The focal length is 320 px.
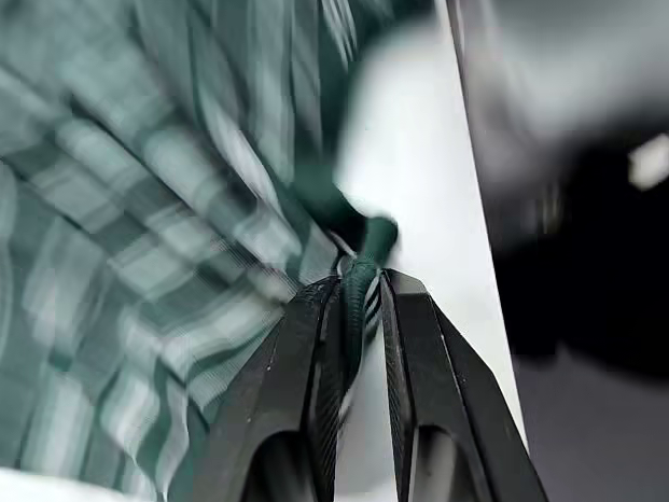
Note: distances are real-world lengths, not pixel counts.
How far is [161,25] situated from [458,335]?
18.8cm

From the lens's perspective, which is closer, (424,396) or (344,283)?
(424,396)

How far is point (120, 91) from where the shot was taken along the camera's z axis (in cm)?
15.7

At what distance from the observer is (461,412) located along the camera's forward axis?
5.2cm

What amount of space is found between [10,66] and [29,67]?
1.4cm

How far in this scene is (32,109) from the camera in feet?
0.52

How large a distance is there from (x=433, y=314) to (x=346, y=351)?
2.6 centimetres

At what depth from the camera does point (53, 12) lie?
168 mm

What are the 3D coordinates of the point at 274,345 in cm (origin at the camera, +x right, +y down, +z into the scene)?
(-1.2, 1.9, 6.5)

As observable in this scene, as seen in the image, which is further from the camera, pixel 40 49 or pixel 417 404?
pixel 40 49

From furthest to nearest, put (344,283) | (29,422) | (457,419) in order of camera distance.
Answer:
(29,422), (344,283), (457,419)

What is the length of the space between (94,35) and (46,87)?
34 millimetres

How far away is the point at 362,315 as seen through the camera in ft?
0.31

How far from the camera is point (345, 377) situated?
8.1 centimetres

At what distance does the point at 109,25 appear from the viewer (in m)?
0.16

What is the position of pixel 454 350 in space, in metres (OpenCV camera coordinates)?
(0.023, 0.019, 0.062)

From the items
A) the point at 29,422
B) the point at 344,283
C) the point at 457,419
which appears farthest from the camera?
the point at 29,422

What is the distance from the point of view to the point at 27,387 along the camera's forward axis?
5.76 inches

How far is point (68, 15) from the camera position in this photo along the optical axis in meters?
0.17

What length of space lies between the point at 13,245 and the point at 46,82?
79 mm

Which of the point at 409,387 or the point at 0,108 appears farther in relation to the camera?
the point at 0,108

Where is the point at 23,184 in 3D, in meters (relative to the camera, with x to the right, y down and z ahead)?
(-0.146, -0.031, 0.157)
